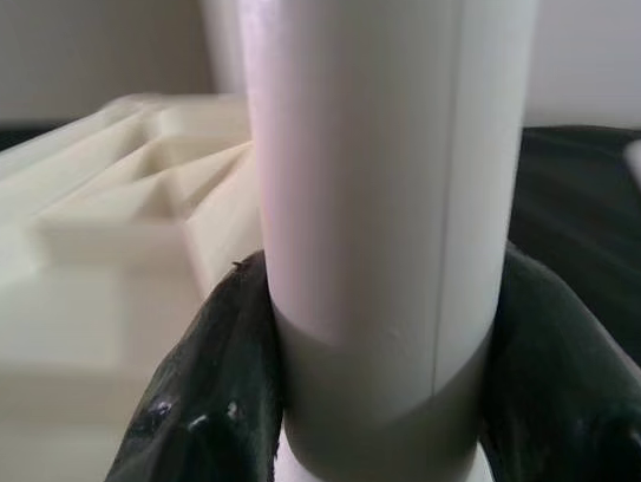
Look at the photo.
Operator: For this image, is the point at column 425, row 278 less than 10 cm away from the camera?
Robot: yes
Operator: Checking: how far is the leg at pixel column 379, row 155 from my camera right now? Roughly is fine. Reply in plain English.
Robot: The camera is separated from the leg at pixel column 379, row 155 by 6 cm.
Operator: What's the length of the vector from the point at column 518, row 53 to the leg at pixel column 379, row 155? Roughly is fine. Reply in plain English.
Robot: Measured in 3D, the distance from the point at column 518, row 53 to the leg at pixel column 379, row 155 is 2 cm.
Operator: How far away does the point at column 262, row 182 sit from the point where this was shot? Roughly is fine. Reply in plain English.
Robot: The z-distance from the camera to the point at column 262, row 182 is 7 cm.
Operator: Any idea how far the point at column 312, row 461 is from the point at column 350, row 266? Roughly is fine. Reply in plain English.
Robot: The direct distance between the point at column 312, row 461 and the point at column 350, row 266 works out to 4 cm.
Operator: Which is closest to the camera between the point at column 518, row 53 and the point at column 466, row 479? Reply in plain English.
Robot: For the point at column 518, row 53 versus the point at column 466, row 479, closer to the camera is the point at column 518, row 53.
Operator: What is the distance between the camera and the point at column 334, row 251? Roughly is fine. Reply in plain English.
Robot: From where the picture was taken, the point at column 334, row 251 is about 6 cm away.
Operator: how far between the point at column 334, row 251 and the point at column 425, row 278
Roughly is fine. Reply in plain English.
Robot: Measured point to point, the point at column 334, row 251 and the point at column 425, row 278 are 1 cm apart.
